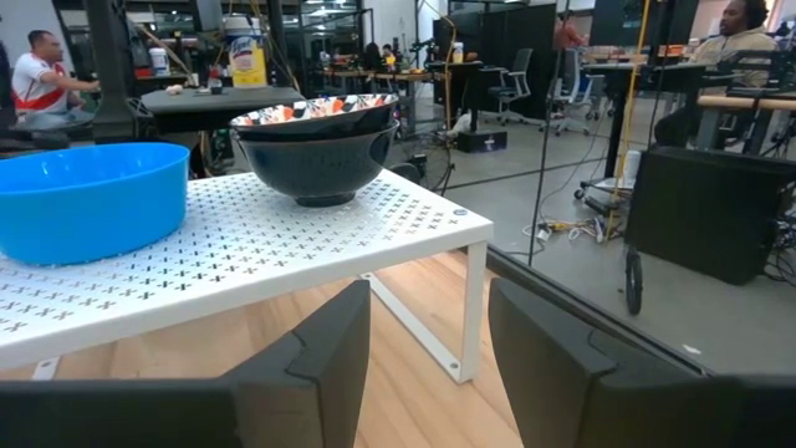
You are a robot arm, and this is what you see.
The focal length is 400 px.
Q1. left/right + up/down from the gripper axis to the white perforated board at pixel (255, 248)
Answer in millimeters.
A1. The alignment correction needed for the white perforated board at pixel (255, 248) in the gripper's own frame is 94 mm to the left and 42 mm down.

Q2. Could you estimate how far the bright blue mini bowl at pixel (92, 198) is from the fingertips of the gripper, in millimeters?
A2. About 197 mm from the bright blue mini bowl at pixel (92, 198).

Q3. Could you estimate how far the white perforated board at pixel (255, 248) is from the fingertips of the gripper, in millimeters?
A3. About 162 mm from the white perforated board at pixel (255, 248).

